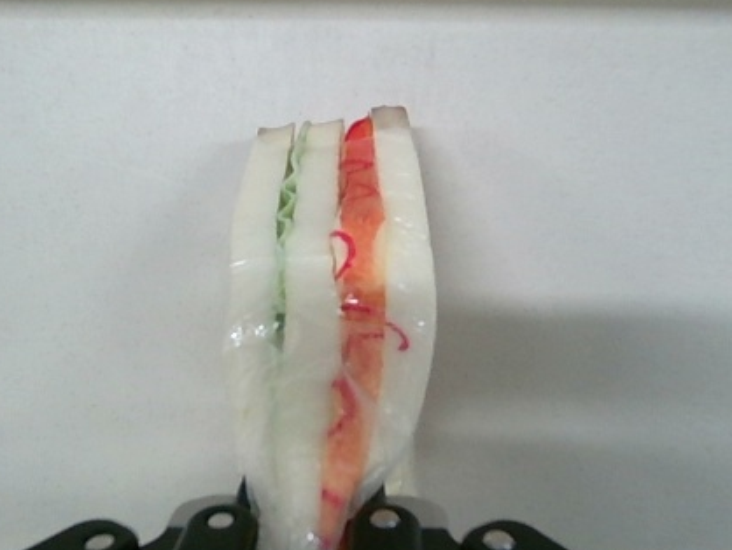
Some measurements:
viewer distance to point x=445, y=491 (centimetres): 24.5
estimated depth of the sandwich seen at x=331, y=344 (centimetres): 13.9
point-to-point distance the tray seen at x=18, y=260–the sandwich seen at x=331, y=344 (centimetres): 15.5
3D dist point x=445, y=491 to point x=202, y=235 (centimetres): 12.5
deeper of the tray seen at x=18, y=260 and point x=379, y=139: tray seen at x=18, y=260
